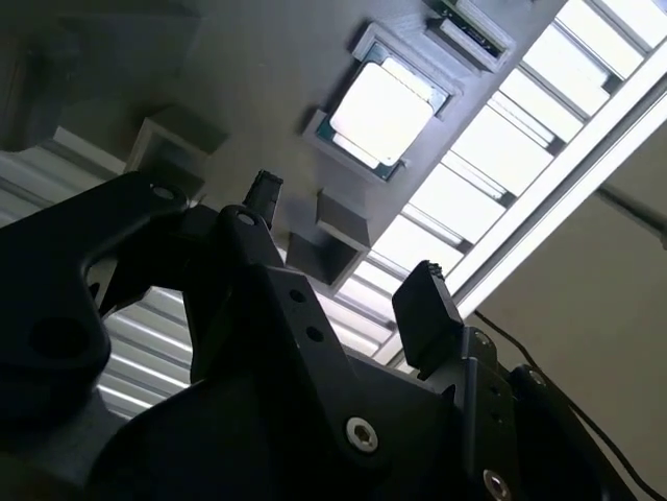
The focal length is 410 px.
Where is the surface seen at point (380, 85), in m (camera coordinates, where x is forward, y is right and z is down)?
(0.201, 0.024, -0.080)

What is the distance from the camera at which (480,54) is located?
7.29 inches

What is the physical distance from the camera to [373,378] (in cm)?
8.6

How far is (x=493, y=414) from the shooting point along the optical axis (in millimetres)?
84

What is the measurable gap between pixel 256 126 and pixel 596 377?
2.723ft

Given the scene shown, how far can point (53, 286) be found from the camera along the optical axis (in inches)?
2.51

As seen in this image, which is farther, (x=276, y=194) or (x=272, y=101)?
(x=272, y=101)

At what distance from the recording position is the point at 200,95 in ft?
0.710

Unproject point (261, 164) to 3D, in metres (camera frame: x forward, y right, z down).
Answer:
(0.235, -0.041, -0.049)

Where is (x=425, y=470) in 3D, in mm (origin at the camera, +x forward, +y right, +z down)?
(70, 16, 38)

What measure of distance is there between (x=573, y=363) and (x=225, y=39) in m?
0.806

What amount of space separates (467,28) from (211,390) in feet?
0.598

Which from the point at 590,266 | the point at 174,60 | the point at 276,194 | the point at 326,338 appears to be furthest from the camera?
the point at 590,266

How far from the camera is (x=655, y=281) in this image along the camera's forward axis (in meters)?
0.636

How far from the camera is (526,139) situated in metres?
0.236

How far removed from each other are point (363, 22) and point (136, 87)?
0.122 m

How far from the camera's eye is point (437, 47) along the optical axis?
0.672 ft

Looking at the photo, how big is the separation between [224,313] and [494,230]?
21.8 cm

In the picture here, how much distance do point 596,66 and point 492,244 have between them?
0.374 feet

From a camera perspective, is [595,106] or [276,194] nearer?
[276,194]

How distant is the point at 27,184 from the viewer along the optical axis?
0.810 feet

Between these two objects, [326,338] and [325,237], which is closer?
[326,338]

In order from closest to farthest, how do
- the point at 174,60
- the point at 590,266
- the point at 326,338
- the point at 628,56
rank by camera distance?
1. the point at 326,338
2. the point at 174,60
3. the point at 628,56
4. the point at 590,266
